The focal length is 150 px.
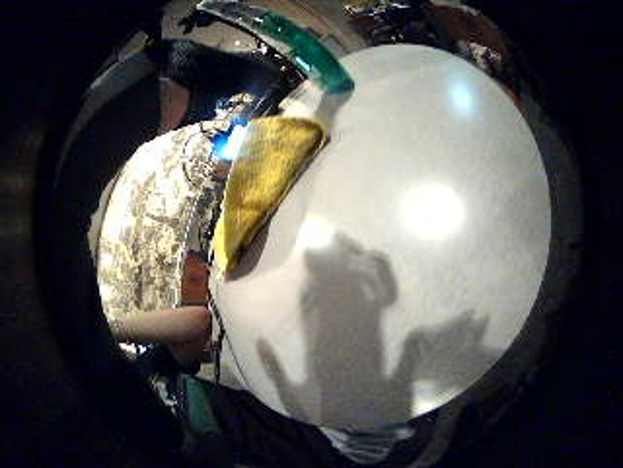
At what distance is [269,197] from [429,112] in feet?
0.562

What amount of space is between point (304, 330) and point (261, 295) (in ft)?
0.228

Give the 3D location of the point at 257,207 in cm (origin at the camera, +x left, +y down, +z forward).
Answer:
(6.6, -2.0, 16.0)

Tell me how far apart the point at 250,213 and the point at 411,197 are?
6.00 inches

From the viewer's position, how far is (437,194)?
0.063 meters

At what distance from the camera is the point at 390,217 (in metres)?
0.079

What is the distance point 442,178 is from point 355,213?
58mm

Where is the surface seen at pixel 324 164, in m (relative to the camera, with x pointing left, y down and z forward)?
(-0.008, -0.059, 0.136)

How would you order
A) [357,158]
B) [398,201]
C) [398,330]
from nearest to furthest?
1. [398,330]
2. [398,201]
3. [357,158]

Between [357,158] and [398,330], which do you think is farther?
[357,158]

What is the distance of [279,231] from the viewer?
6.04 inches

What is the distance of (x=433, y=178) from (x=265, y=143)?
162 mm

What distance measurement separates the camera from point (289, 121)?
5.27 inches

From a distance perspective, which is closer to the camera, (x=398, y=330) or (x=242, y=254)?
(x=398, y=330)

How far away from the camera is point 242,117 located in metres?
0.382

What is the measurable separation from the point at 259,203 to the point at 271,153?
0.193 feet

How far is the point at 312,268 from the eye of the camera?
10.7 centimetres

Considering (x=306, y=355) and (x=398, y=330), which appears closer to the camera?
(x=398, y=330)

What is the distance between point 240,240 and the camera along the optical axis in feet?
0.514

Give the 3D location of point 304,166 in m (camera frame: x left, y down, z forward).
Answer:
(0.013, -0.065, 0.156)

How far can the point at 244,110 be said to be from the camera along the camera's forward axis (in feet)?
1.245

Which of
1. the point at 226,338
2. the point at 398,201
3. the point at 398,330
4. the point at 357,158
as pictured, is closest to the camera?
the point at 398,330

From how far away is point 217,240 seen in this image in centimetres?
21.0
